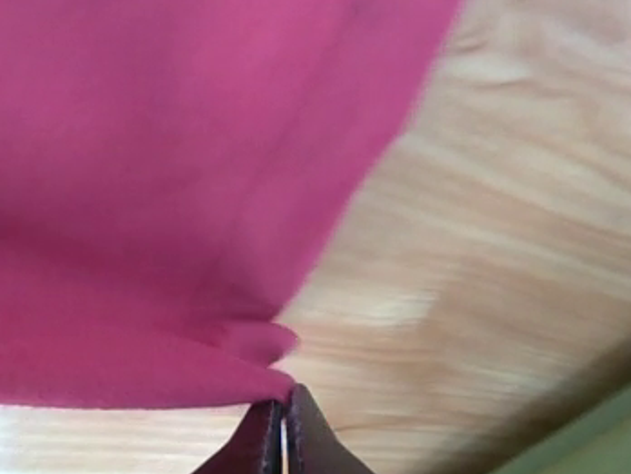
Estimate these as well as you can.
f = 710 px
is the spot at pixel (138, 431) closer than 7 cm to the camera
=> no
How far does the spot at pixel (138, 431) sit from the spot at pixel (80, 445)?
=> 1.5 cm
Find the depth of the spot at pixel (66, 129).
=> 12.2 cm
